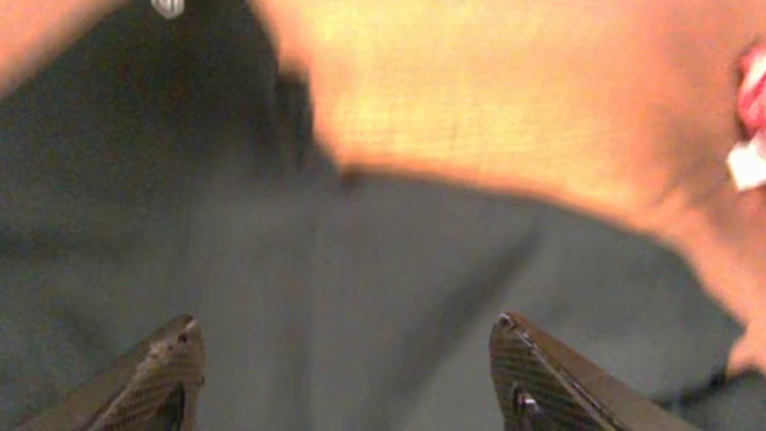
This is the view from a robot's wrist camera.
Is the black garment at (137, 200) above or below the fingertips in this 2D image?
above
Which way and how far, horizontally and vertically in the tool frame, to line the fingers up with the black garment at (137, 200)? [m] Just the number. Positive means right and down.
[-0.104, 0.039]
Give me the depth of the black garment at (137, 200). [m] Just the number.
0.228
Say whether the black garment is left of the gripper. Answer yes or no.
yes
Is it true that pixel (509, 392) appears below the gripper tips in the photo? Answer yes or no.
yes
